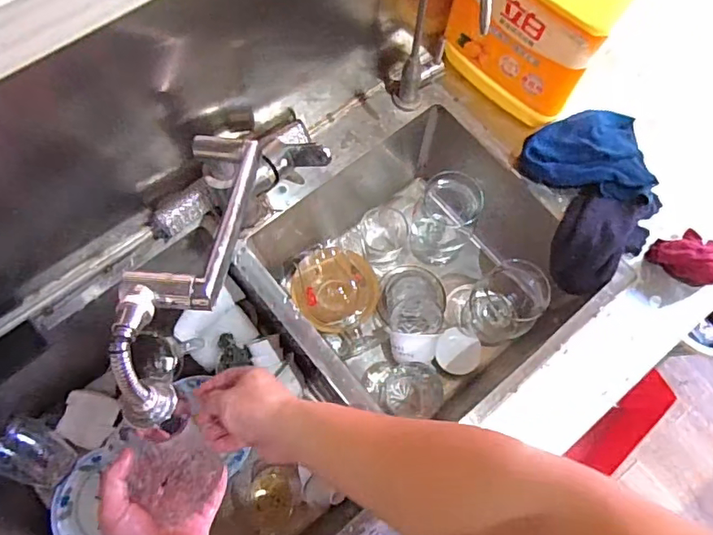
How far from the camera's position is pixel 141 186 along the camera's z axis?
2.010 ft

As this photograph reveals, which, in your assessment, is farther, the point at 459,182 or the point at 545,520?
the point at 459,182

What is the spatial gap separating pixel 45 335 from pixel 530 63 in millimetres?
657

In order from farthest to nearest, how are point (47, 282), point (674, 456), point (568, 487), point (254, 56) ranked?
1. point (674, 456)
2. point (254, 56)
3. point (47, 282)
4. point (568, 487)

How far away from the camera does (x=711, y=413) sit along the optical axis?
1.462 meters

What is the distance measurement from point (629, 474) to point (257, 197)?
132.3cm

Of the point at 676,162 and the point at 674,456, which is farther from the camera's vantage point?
the point at 676,162

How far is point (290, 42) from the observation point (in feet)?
2.681

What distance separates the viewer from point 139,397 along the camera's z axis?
0.397 m

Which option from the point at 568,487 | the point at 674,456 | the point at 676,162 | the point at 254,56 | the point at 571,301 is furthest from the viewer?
the point at 676,162

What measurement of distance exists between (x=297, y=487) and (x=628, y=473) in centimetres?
112.4

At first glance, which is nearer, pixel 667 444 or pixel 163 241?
pixel 163 241

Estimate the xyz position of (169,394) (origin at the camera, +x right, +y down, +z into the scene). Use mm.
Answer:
(-158, 107, 443)

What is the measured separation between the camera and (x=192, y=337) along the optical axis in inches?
30.69

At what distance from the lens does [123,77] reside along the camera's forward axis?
31.87 inches

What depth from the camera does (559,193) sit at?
68.7 cm

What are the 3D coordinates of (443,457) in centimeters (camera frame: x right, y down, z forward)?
(6.4, 13.9, 38.1)

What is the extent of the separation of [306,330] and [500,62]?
0.412 m

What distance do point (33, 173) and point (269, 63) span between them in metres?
0.394

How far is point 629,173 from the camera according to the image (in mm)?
646

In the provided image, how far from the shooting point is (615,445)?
1.293 meters

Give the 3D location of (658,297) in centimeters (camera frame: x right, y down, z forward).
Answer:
(38.2, 3.8, 65.2)

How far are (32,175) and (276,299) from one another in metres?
0.463
